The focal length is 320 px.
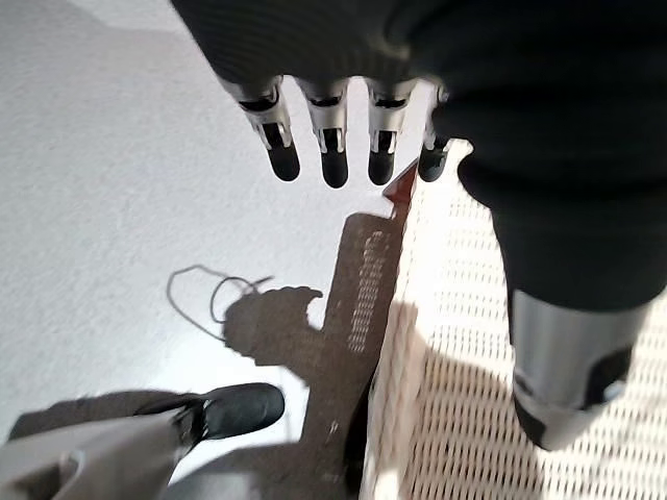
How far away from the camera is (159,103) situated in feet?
1.783

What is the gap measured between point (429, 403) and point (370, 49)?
20.4 cm

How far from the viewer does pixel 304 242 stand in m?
0.544

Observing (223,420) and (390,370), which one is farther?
(223,420)

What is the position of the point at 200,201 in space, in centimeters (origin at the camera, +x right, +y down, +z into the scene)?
(-22.0, -10.6, 51.6)

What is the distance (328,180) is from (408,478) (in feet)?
0.606

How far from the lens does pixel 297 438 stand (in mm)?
471

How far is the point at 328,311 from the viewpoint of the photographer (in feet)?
1.716

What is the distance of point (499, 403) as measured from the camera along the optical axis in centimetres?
21.2

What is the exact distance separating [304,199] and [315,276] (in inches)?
5.47

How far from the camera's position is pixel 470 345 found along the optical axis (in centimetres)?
22.2

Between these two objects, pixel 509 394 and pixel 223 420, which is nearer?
pixel 509 394

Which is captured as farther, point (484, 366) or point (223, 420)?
point (223, 420)

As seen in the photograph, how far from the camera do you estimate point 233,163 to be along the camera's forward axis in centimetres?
54.7

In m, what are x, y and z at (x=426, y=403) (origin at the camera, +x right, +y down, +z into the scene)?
(0.057, 0.088, 0.211)

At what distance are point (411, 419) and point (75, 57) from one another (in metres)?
0.730

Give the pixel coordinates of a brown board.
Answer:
[402, 190]

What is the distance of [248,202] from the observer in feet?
1.761
